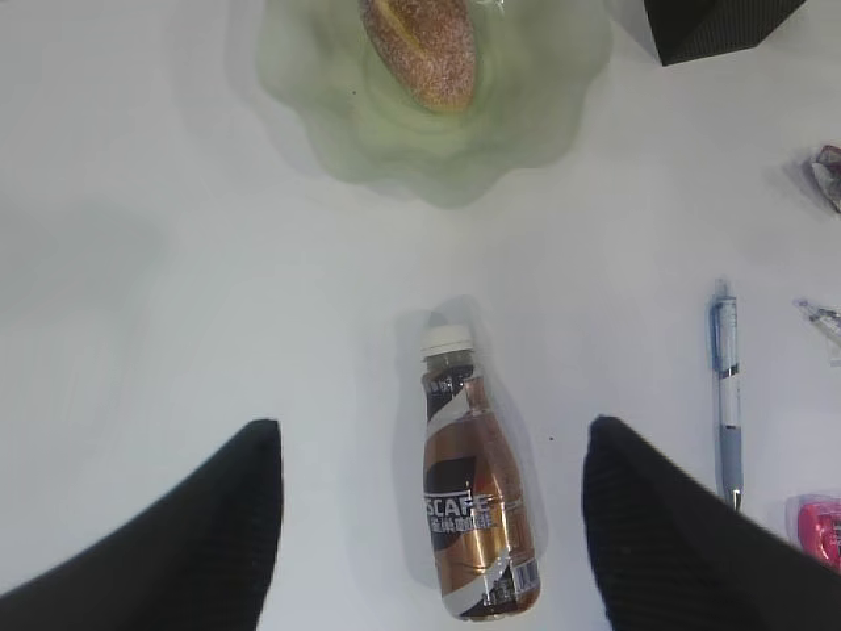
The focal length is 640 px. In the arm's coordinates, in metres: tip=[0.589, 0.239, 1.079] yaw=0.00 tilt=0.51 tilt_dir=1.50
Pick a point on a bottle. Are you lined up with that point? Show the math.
Bottle: pixel (473, 514)
Spot straight below the gripper: (406, 410)
Gap right in the image: about 0.037 m
Gap up in the image: about -0.054 m
Image right, in the arm's axes = (cos(yaw), sin(yaw)) = (cos(0.00), sin(0.00)) = (1.000, 0.000)
Image up, in the arm's axes = (-sin(yaw), cos(yaw)) = (0.000, 1.000)
Move = gap right * image right + gap up * image up = 0.037 * (1.000, 0.000) + (-0.054) * (0.000, 1.000) = (0.037, -0.054) m
Target = tip + move = (0.589, 0.239) + (0.037, -0.054) = (0.626, 0.185) m
Distance to move = sqrt(0.037^2 + (-0.054)^2) = 0.065 m
Lined up (within 0.02 m)? 0.065 >= 0.02, so no
